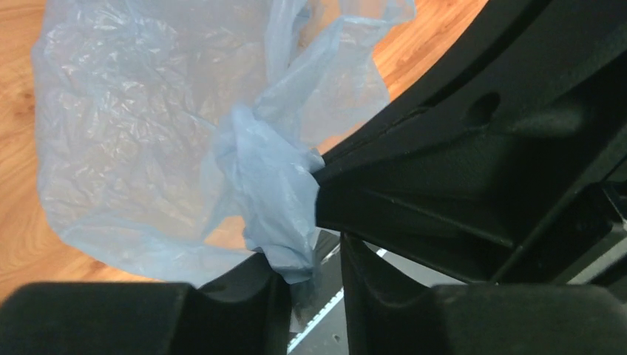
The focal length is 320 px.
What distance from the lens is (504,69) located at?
0.235 ft

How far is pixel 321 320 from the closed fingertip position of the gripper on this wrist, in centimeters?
34.7

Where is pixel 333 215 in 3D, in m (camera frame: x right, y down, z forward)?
(0.005, 0.012, 0.113)

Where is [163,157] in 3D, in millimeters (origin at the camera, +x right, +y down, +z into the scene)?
(-164, -24, 335)

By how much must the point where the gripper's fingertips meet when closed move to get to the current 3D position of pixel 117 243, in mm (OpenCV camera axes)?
(-204, 45, 171)

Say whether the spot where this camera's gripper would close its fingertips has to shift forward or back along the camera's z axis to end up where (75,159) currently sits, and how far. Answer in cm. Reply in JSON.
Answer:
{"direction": "forward", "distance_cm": 15.6}

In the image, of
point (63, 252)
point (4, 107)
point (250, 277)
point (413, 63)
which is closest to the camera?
point (250, 277)

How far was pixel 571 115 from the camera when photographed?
6.7 cm

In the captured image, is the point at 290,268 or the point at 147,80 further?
the point at 147,80

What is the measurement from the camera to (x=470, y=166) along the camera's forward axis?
0.09 metres

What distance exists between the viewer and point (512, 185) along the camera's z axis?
0.303 feet

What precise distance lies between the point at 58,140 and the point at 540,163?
1.223ft

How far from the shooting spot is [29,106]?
29.8cm

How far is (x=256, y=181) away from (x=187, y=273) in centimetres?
28.6

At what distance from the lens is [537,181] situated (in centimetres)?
8.4

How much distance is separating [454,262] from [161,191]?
0.31 metres

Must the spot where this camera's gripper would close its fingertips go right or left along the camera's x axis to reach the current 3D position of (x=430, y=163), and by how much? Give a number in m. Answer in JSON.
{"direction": "right", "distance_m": 0.032}

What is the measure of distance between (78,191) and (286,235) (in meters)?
0.31

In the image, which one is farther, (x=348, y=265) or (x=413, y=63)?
(x=413, y=63)

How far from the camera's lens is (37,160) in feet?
0.98

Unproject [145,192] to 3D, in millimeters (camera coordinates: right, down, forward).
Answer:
(-182, 12, 331)

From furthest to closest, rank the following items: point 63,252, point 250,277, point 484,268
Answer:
point 63,252 → point 484,268 → point 250,277

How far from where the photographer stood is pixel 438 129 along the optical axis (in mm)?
82

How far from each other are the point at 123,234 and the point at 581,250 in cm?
36.3

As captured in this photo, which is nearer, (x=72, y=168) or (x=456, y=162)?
(x=456, y=162)

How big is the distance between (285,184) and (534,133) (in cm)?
6.6

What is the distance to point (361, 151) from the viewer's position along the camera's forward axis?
0.318ft
